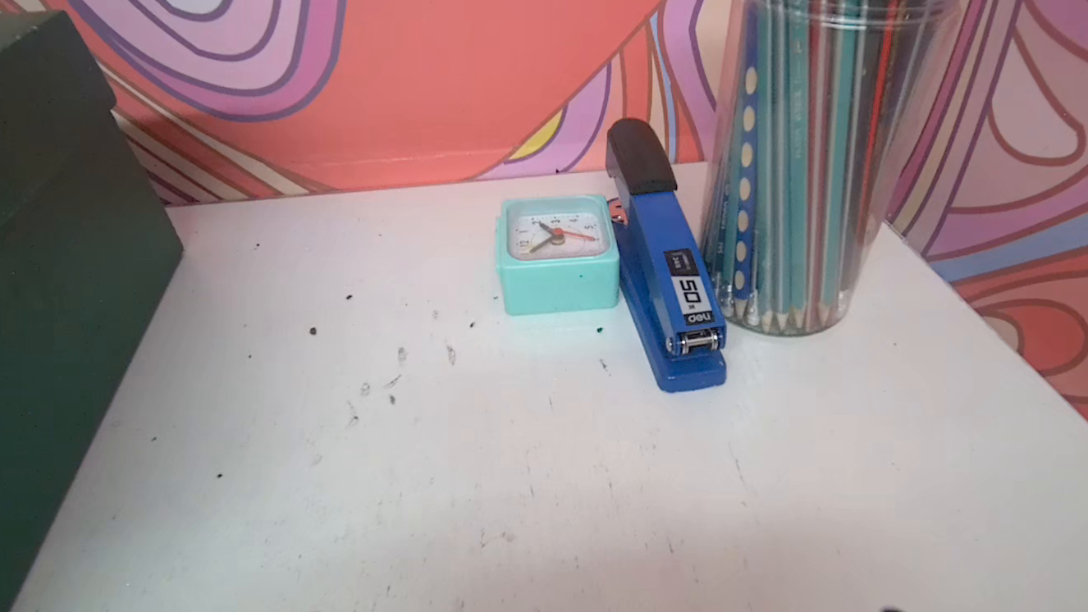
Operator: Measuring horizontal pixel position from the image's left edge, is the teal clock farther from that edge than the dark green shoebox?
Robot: yes
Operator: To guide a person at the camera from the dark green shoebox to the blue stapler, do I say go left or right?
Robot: right
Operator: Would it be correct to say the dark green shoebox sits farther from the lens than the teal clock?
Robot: no
